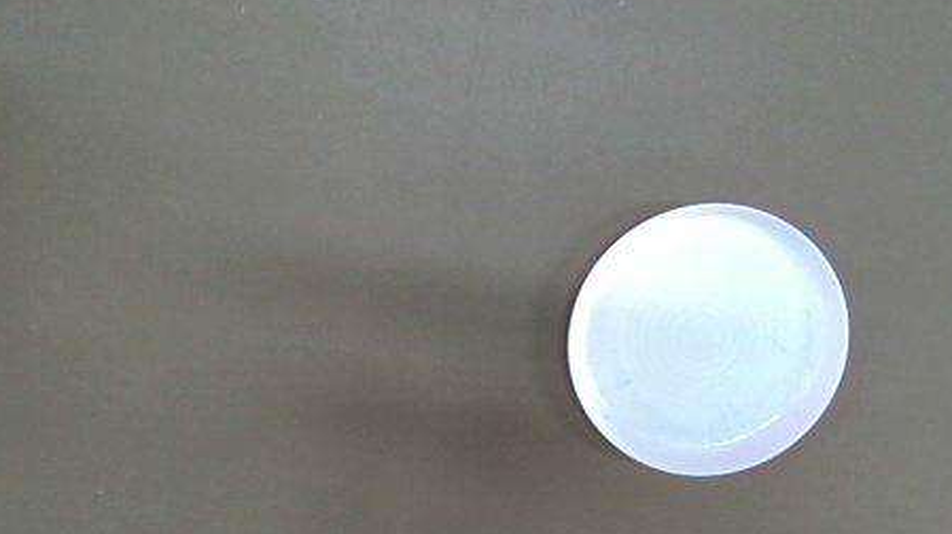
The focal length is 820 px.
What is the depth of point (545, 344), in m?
0.564
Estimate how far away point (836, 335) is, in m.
0.545
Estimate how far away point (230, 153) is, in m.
0.542
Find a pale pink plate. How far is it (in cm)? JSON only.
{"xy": [707, 335], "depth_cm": 55.5}
